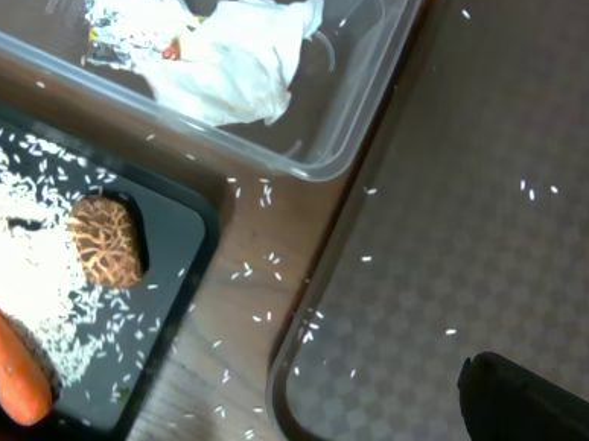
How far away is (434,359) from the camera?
357mm

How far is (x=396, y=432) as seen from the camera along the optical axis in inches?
13.88

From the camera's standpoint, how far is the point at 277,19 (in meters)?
0.317

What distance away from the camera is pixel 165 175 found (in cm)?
33.2

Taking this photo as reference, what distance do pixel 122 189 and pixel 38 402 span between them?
0.146 m

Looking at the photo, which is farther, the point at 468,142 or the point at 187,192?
the point at 468,142

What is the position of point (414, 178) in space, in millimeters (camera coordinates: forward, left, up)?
(357, -82, 29)

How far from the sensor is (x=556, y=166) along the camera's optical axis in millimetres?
373

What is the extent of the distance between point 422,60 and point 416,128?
0.049 meters

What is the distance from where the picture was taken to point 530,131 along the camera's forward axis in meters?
0.370

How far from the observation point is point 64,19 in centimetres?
31.8

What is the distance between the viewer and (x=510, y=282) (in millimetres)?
366

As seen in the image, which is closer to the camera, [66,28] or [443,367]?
[66,28]

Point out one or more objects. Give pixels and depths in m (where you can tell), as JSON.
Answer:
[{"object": "clear tub", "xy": [381, 22]}, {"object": "rice", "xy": [2, 236], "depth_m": 0.312}, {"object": "big brown tray", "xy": [533, 158], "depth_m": 0.370}, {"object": "white paper", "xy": [236, 58], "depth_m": 0.312}]

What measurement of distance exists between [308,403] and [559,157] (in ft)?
0.812

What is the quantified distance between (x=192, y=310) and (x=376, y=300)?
0.127 metres

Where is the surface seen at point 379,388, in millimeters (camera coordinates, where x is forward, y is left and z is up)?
(351, -56, -115)
